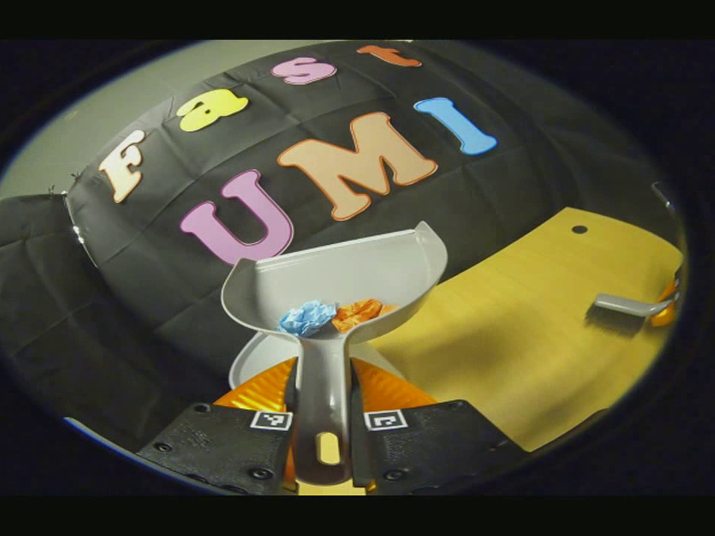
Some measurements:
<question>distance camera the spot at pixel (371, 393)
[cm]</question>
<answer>9.3 centimeters</answer>
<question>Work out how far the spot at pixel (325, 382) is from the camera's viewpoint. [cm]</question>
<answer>10.1 centimeters</answer>
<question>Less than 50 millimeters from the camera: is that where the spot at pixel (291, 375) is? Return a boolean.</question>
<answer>false</answer>
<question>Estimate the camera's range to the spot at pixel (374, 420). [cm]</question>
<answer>6.6 centimeters</answer>
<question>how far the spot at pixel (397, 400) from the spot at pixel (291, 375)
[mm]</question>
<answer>54 millimeters</answer>
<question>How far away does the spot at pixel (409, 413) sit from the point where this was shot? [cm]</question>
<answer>7.0 centimeters</answer>
